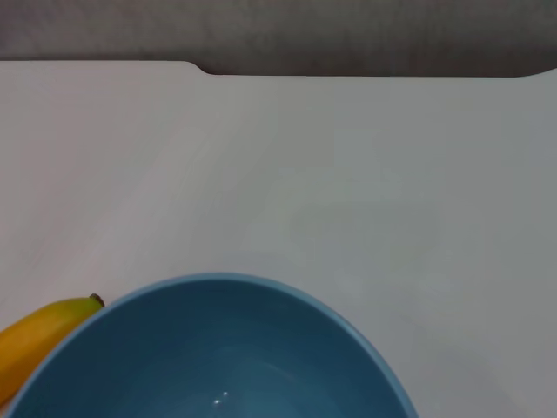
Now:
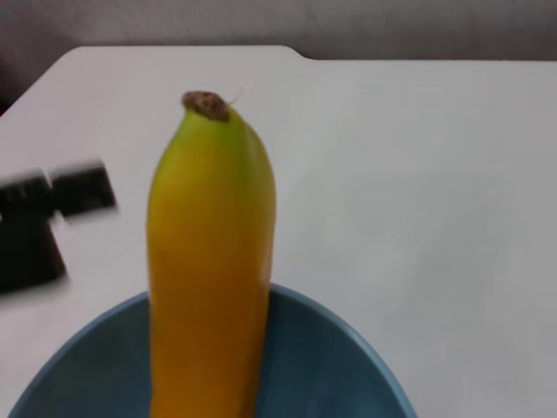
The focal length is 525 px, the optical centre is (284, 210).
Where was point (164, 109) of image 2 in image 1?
[70, 119]
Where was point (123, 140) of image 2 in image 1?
[27, 149]
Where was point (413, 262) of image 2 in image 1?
[282, 249]
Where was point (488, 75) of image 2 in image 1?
[359, 88]
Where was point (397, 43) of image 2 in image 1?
[287, 59]
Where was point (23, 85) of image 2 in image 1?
out of view
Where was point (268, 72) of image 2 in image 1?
[170, 85]
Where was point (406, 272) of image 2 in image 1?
[275, 257]
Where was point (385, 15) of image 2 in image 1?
[274, 34]
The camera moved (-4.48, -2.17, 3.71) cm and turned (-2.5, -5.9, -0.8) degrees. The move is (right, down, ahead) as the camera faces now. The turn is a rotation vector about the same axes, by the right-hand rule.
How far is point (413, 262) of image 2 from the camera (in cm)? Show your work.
Same point in image 1: (282, 249)
Lens distortion: small
Corrected for the turn = (282, 249) rotated by (2.5, 5.9, 0.8) degrees = (336, 226)
Shift in x = 336 − 413 = -77 px
Pixels from centre = 336 − 284 = 52 px
Depth = (focal length × move right − pixels from centre × move ahead) / shift = (525 × (-4.48) − 52 × 3.71) / (-77) = (-2352 − 192.92) / (-77) = -2544.92 / (-77) = 33.1 cm
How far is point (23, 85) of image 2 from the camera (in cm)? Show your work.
Same point in image 1: out of view, so can't triangulate
Depth ≈ 84.4 cm
